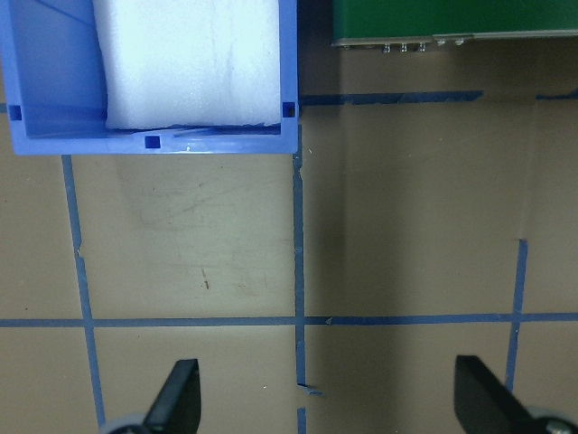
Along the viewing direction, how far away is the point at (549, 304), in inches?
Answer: Approx. 18.0 inches.
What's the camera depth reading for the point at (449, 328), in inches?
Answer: Approx. 18.3 inches.
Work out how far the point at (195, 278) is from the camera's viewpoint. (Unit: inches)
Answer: Approx. 18.0 inches.
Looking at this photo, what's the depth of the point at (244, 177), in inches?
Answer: Approx. 16.9 inches.
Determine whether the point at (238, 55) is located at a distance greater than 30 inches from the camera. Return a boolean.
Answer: False
